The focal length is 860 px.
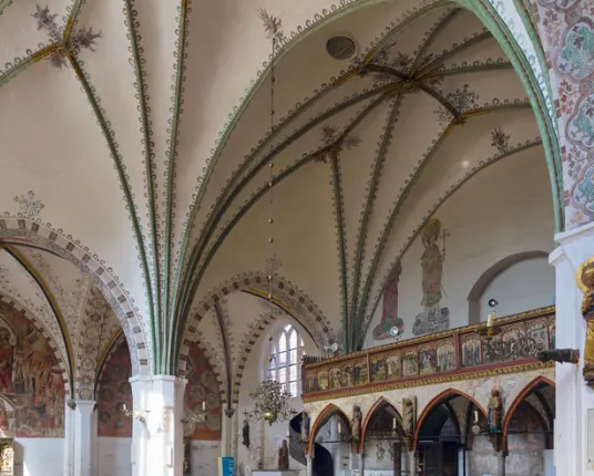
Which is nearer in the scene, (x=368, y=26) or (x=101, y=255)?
(x=368, y=26)

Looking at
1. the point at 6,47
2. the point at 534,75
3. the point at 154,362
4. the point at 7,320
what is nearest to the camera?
the point at 534,75

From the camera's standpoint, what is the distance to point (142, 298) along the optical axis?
1891 cm

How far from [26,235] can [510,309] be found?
11.0 meters

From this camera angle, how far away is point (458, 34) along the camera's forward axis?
16401 mm

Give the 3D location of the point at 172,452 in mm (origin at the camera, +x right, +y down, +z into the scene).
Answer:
(-2729, 4687, 19014)

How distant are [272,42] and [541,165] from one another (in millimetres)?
7638

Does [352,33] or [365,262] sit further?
[365,262]

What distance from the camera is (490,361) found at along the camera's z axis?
642 inches

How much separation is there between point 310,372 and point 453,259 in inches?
190

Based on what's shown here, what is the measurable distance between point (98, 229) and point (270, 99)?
4972 mm

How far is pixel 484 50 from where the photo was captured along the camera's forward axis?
658 inches

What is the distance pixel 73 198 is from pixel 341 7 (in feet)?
25.5

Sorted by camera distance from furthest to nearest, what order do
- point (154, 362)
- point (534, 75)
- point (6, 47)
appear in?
point (154, 362) → point (6, 47) → point (534, 75)

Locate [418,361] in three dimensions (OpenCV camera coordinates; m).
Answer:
(2.59, 2.63, 18.51)

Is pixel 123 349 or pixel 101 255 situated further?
pixel 123 349

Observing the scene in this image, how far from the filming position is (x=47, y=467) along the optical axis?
1073 inches

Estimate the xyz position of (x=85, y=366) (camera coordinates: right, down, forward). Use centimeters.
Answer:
(-673, 411, 2760)

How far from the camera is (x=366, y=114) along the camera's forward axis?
19330mm

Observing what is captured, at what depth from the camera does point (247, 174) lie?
18696 mm

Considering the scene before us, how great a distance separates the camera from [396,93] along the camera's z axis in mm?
18371

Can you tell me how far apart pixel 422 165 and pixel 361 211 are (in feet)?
6.51

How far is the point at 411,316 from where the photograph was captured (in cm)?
2205
